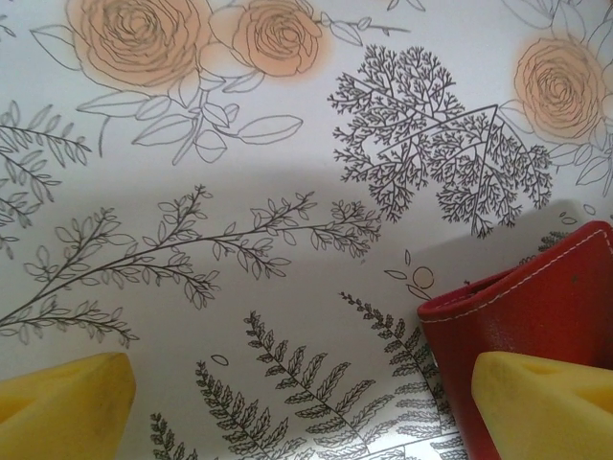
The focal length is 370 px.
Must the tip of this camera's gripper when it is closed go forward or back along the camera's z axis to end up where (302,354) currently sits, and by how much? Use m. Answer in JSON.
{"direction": "forward", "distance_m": 0.018}

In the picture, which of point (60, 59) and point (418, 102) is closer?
point (60, 59)

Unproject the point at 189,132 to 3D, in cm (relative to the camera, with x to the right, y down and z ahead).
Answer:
(-3.6, -2.9, 11.1)

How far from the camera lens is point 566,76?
0.140 metres

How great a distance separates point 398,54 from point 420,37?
0.011 metres

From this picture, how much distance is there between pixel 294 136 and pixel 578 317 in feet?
0.336

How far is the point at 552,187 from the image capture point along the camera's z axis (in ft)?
0.441

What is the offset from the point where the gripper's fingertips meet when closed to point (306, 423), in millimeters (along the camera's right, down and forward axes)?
(-3, 23, 17)

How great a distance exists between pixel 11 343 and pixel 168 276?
0.043m

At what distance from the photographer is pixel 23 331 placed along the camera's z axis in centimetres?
9.8

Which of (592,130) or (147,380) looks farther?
(592,130)

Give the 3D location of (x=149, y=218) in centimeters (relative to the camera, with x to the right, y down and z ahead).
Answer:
(-4.6, -0.4, 10.6)

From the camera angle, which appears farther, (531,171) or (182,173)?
(531,171)

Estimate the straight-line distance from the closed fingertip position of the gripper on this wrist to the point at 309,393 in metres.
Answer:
0.023

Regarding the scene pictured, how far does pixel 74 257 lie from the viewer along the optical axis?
0.334 feet

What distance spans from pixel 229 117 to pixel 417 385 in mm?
102

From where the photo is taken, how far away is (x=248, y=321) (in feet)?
0.360

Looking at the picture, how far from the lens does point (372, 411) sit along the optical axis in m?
0.115

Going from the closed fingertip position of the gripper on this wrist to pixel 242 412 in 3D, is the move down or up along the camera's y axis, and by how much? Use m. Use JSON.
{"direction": "down", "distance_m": 0.018}

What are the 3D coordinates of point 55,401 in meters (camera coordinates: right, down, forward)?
(-0.047, 0.031, 0.068)

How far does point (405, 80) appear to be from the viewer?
12.6cm

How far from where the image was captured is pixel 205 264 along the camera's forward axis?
10.9 centimetres

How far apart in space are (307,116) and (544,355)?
0.326 ft

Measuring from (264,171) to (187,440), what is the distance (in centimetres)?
8.0

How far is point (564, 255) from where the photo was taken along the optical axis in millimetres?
112
